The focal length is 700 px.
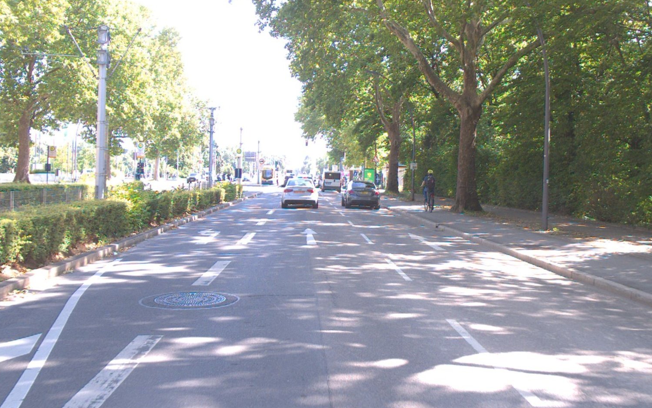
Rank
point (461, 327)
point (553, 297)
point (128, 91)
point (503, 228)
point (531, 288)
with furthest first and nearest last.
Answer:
point (128, 91)
point (503, 228)
point (531, 288)
point (553, 297)
point (461, 327)

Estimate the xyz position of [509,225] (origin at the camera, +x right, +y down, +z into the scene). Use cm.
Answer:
(569, 65, 2182)

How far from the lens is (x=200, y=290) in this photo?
918 cm

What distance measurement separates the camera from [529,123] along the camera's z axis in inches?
1156

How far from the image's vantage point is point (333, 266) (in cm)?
1190

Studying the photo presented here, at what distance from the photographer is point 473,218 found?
2515cm

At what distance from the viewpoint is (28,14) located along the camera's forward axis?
41533 mm

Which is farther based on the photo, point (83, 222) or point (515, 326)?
point (83, 222)

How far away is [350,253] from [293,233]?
4.54m

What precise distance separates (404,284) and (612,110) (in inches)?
761

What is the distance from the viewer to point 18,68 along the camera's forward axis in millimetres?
52238

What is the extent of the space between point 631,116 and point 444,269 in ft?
46.0

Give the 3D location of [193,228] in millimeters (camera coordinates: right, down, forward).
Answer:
(-3768, 679, 19968)

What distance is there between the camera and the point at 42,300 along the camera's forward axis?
864cm

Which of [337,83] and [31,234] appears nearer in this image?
[31,234]

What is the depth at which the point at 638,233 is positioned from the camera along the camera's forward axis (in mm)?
19355

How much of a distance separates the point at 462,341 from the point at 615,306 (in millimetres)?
3509

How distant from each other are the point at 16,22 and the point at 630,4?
32095 mm

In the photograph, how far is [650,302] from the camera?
9.49 metres

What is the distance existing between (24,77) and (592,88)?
49.8 m

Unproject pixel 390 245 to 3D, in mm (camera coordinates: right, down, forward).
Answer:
(1493, 904, 16239)

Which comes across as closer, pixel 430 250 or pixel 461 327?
pixel 461 327

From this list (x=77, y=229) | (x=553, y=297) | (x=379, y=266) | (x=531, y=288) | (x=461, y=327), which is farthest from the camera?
(x=77, y=229)
